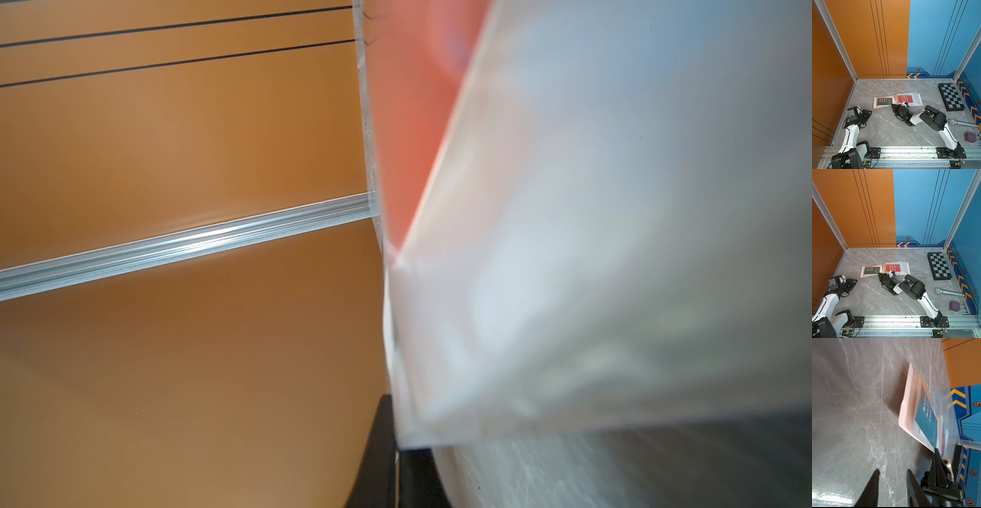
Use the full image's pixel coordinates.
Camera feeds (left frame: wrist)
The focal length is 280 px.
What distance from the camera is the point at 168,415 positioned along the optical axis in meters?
0.500

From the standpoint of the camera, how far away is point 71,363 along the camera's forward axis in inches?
20.86

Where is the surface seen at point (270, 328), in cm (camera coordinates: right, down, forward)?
(-25.3, 14.9, 56.6)

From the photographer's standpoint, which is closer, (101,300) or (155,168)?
(155,168)

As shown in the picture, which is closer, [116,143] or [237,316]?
[116,143]

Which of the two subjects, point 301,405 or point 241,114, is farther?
point 301,405

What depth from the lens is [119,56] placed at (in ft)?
1.111

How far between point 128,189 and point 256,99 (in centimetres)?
29.1

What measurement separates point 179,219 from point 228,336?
24.5 centimetres

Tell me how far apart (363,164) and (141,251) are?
501 millimetres

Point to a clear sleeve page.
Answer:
(571,264)

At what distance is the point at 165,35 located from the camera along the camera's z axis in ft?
1.097

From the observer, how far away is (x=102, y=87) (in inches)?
14.19

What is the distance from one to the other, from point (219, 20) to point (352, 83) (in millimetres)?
176

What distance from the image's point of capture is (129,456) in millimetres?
474

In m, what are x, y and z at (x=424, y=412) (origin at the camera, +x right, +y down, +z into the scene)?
(0.013, 0.071, 0.131)

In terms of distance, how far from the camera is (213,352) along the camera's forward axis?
54.6 centimetres

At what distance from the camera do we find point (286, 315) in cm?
57.7
